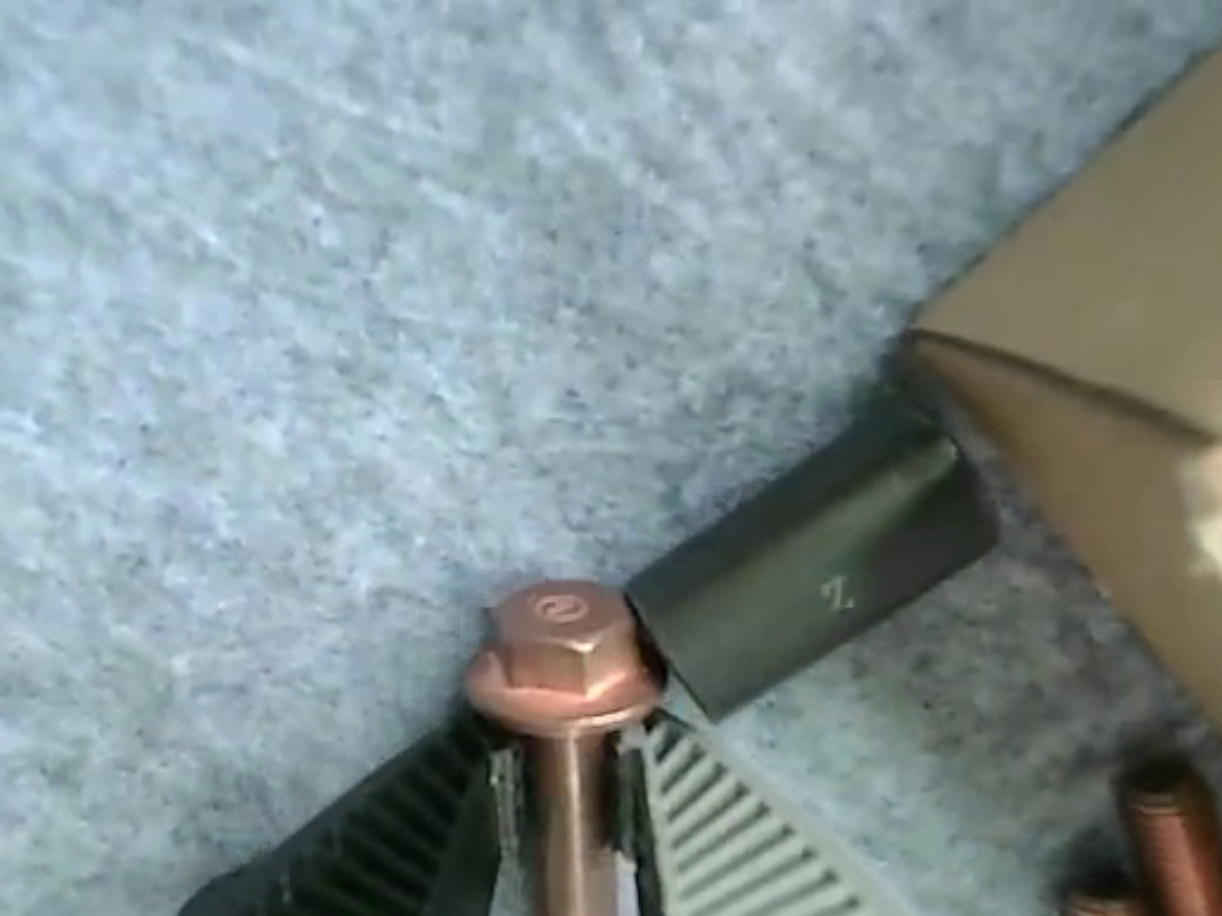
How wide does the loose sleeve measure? 1.7 cm
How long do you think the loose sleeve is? 3.5 cm
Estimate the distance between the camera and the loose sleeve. 10.5 cm
